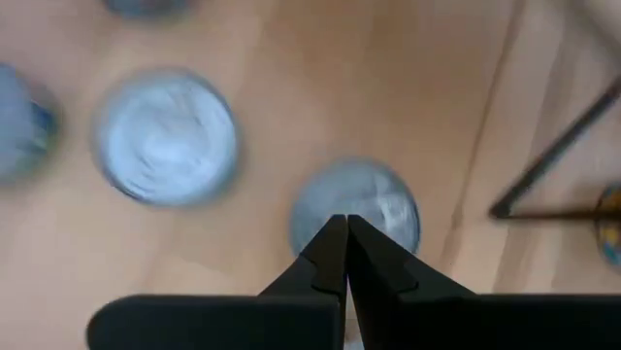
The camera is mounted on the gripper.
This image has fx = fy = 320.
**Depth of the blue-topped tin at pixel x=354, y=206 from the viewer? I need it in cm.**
22.8 centimetres

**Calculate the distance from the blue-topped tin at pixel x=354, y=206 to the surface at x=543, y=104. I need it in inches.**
7.4 inches

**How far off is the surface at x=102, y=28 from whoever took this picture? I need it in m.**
0.223 metres

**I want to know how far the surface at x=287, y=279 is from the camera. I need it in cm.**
6.4 centimetres

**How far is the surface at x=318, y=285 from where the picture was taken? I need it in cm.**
6.1 centimetres

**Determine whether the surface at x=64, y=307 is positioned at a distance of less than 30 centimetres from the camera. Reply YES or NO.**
YES

